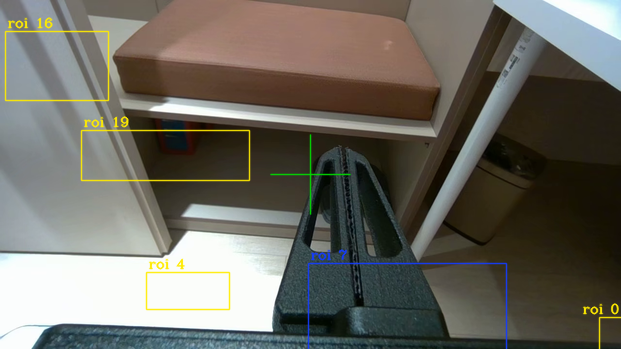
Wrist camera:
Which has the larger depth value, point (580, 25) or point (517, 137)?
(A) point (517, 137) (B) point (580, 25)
A
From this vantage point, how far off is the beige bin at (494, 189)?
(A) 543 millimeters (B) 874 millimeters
B
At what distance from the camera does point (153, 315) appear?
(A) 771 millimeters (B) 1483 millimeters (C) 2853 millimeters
A
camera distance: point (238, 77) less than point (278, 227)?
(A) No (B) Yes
B
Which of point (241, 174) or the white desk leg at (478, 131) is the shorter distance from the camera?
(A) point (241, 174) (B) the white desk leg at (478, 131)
B
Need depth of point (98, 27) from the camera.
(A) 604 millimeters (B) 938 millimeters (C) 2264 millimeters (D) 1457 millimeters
B
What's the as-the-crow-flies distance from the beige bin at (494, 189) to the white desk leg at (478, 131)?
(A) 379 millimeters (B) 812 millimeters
A
